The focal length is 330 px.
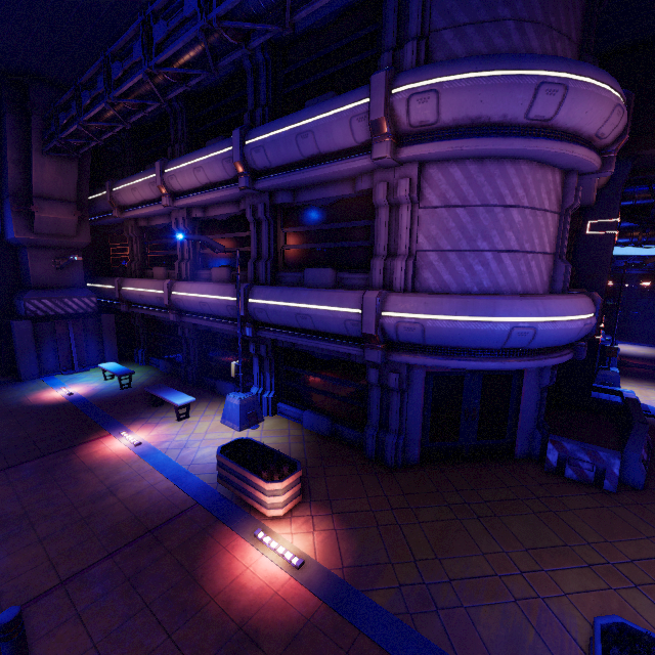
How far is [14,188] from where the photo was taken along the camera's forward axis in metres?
14.5

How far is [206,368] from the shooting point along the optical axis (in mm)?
14930

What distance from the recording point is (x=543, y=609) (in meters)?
5.12

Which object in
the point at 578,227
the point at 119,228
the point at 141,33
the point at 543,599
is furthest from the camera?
the point at 119,228

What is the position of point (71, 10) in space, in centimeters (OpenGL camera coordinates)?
(-761, 940, -972)

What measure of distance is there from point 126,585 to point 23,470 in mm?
5491

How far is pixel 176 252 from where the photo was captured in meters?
15.2

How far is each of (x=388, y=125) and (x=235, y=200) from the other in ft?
22.2

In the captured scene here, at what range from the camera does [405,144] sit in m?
7.21

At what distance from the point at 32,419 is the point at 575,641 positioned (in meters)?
15.3

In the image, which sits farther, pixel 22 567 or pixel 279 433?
pixel 279 433

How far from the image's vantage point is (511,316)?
6.93 metres

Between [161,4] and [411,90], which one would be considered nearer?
[411,90]

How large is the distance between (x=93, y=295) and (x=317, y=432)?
14.8 meters

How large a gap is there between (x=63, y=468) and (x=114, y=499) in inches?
93.3

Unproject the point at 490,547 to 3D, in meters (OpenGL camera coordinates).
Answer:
(3.13, -4.21, -6.29)

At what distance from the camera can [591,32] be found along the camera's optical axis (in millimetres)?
7641

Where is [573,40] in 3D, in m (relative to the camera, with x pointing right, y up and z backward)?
(5.60, 6.53, -7.45)

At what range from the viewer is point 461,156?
282 inches

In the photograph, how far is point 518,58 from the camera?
6.19 m

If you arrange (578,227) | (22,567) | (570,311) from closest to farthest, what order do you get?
(22,567), (570,311), (578,227)

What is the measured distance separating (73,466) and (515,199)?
42.2ft

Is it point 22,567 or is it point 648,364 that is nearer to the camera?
point 22,567
